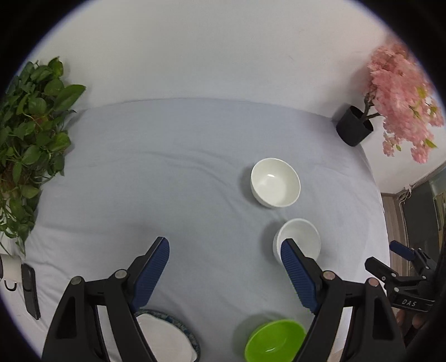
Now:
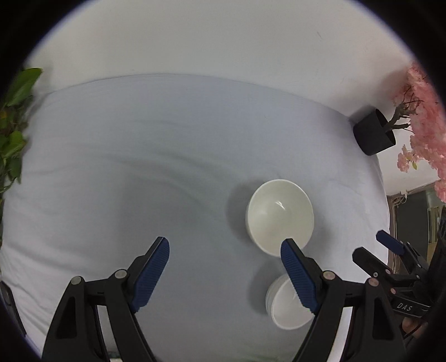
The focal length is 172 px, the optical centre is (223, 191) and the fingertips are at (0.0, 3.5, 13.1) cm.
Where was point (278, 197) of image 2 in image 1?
[272, 171]
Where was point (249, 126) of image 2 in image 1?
[248, 129]
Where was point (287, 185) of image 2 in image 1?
[277, 162]
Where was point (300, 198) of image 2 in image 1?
[289, 171]
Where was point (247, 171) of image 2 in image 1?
[249, 158]
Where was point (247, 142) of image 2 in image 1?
[247, 139]
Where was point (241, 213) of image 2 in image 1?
[247, 183]
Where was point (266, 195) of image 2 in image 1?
[263, 169]
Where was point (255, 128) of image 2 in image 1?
[252, 130]
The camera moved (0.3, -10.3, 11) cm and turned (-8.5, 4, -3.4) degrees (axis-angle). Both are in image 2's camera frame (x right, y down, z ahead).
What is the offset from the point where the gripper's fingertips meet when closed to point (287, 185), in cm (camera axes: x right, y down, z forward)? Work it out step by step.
In image 1: (277, 162)
Lens distortion: small
With the camera's turn undone = (277, 162) rotated by (8.5, -4, 3.4) degrees = (268, 139)
Shift in y = 139 − 185 = -46 px
Pixels from centre = 139 − 191 = -52 px
Depth = (focal length × move down − pixels from centre × move ahead) ÷ shift = (172 × (-10.3) − (-52) × 11) ÷ (-46) = (-1771.6 − (-572)) ÷ (-46) = -1199.6 ÷ (-46) = 26.1 cm
Right of the camera ≈ 10.2 cm
Down from the camera ≈ -0.9 cm
From the fingertips = (right, down, depth) − fingertips = (10.2, -0.9, 26.1) − (0.0, 3.5, 13.1) = (10.2, -4.4, 13.0) cm
Would closing now pinch that exact spot? no
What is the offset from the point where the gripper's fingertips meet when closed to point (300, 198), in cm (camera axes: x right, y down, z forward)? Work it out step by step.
In image 1: (289, 171)
Lens distortion: small
With the camera's turn undone = (289, 171) rotated by (8.5, -4, 3.4) degrees = (279, 149)
Shift in y = 149 − 198 = -49 px
Pixels from centre = 149 − 191 = -42 px
Depth = (focal length × move down − pixels from centre × move ahead) ÷ shift = (172 × (-10.3) − (-42) × 11) ÷ (-49) = (-1771.6 − (-462)) ÷ (-49) = -1309.6 ÷ (-49) = 26.7 cm
Right of the camera ≈ 12.9 cm
Down from the camera ≈ 1.2 cm
From the fingertips = (right, down, depth) − fingertips = (12.9, 1.2, 26.7) − (0.0, 3.5, 13.1) = (12.9, -2.3, 13.6) cm
Would closing now pinch that exact spot? no
